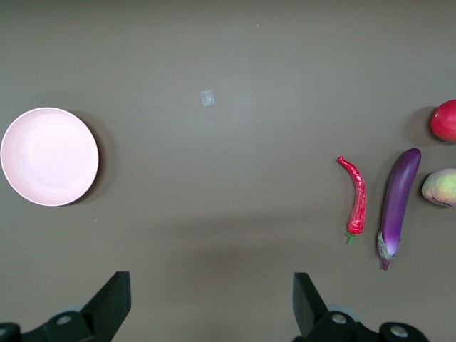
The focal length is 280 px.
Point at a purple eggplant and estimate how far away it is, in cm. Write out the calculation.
Location: (402, 176)
Edge pixels: (381, 259), (410, 149)
Size in pixels = √((410 − 381)² + (259 − 149)²) = 114 px
Physical size ≈ 22.5 cm
Distance = focal length × physical size ÷ size in pixels = 280 × 22.5 ÷ 114 = 55.3 cm
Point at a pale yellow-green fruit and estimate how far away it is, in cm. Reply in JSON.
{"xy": [439, 187], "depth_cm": 50.1}
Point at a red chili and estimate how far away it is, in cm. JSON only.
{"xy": [355, 226], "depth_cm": 54.4}
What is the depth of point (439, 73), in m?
0.539
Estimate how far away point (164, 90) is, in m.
0.560
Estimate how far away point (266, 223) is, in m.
0.574
